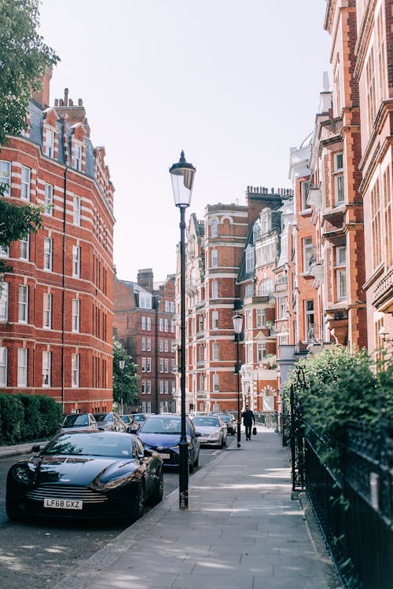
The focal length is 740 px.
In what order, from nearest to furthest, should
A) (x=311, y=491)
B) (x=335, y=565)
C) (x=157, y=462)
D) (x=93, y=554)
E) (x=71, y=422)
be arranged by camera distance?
(x=335, y=565) → (x=93, y=554) → (x=311, y=491) → (x=157, y=462) → (x=71, y=422)

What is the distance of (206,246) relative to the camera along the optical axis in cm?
7744

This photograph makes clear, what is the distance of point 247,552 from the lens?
327 inches

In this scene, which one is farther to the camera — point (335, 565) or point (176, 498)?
point (176, 498)

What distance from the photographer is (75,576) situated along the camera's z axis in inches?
284

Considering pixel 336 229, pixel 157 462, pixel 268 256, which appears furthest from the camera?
pixel 268 256

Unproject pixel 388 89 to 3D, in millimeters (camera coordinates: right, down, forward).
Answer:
(3801, -4050, 14547)

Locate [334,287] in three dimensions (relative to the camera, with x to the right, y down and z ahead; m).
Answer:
(4.77, -0.23, 25.42)

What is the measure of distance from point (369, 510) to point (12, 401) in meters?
27.5

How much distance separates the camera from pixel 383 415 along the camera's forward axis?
4.18 m

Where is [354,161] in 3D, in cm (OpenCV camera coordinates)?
(498, -421, 2323)

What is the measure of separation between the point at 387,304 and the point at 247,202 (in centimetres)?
6316

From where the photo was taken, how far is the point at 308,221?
1596 inches

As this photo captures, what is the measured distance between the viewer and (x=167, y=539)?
9031 mm

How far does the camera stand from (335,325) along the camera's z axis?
24.8 m

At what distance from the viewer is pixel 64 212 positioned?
4562cm

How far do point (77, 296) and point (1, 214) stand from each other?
2622cm

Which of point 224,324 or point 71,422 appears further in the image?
point 224,324

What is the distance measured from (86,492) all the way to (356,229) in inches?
591

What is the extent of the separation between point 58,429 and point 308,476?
1059 inches

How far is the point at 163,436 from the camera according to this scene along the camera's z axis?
773 inches

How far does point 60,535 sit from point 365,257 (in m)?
14.5

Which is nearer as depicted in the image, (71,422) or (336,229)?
(336,229)
